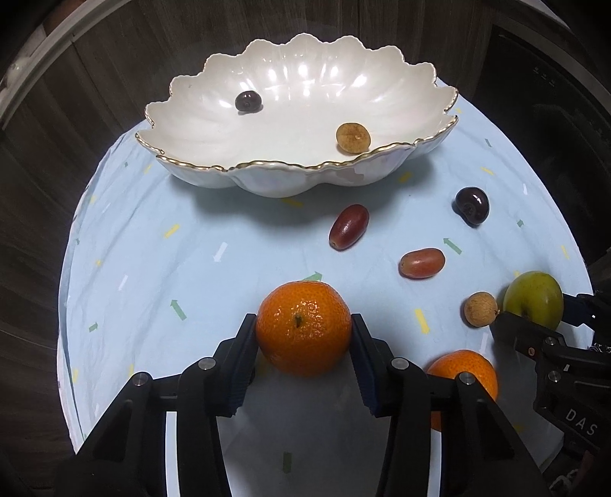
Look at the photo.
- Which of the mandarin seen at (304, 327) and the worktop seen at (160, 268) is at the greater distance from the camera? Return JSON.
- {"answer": "worktop"}
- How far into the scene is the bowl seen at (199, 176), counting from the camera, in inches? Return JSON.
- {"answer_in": 4.8}
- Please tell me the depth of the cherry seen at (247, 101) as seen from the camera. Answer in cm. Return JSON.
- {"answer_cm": 20.9}
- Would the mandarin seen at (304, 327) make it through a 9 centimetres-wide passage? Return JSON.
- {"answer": true}
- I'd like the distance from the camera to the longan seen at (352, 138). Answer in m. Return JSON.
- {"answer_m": 0.162}
